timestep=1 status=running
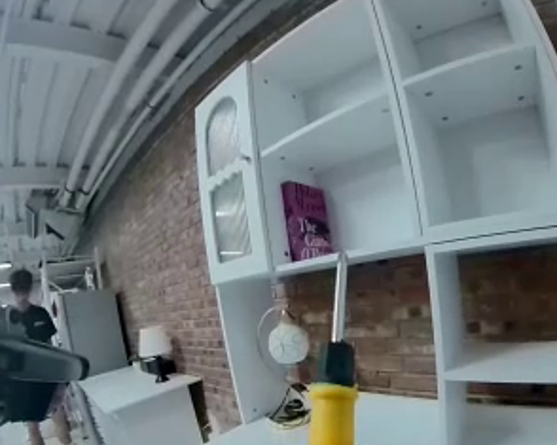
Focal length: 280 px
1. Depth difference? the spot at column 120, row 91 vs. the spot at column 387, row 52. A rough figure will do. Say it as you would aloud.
One hundred twenty centimetres
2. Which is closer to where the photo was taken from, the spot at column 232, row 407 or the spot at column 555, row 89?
The spot at column 555, row 89
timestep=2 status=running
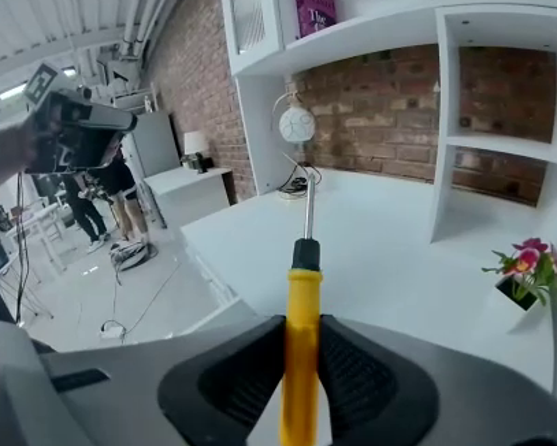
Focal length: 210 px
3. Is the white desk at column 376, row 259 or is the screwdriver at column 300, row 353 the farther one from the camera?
The white desk
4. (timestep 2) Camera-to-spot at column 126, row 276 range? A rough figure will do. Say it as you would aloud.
One hundred seventy-eight centimetres
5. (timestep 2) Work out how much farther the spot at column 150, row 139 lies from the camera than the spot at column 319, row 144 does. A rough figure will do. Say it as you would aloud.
One hundred forty-one centimetres
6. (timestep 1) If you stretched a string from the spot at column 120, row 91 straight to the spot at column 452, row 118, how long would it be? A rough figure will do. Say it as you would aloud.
One hundred eighty-nine centimetres
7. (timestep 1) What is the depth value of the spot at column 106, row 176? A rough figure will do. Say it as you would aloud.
Two hundred ninety-six centimetres
